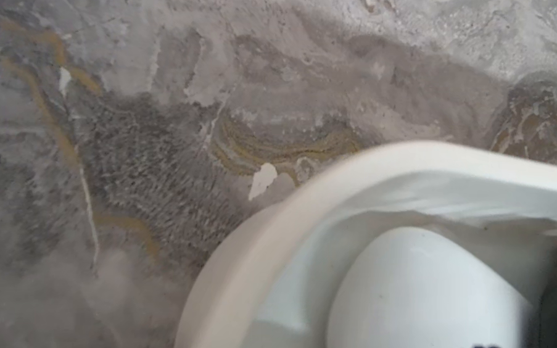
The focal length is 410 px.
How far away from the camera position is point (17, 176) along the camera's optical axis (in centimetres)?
11.2

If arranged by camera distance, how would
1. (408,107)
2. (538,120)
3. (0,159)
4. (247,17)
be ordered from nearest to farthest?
(0,159) → (247,17) → (408,107) → (538,120)

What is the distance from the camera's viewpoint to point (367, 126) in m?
0.152

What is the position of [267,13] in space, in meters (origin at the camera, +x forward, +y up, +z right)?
(0.139, 0.052, -0.003)

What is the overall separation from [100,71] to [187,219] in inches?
1.81

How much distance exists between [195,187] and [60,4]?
60mm

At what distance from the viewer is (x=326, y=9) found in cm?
14.7

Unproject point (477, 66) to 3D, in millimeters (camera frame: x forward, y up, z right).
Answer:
(175, 45, 90)

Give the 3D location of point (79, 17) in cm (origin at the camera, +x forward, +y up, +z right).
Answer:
(11.8, 4.1, -5.5)

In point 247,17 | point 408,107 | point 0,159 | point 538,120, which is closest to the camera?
point 0,159

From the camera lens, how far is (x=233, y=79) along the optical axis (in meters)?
0.134

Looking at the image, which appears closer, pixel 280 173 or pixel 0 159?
pixel 0 159

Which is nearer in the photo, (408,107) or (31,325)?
(31,325)

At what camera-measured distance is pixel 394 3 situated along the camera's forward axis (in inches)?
6.26

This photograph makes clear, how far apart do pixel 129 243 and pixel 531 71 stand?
0.190 m

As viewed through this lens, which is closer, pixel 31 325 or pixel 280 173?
pixel 31 325

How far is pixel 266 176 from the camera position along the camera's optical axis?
0.449ft

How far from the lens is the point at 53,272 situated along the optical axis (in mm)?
115

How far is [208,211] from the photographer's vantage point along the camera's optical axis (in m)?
0.130

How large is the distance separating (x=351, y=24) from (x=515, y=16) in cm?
9.8

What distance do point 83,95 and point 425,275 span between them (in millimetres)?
113

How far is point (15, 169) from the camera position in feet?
0.368

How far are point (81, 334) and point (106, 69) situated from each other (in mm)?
66
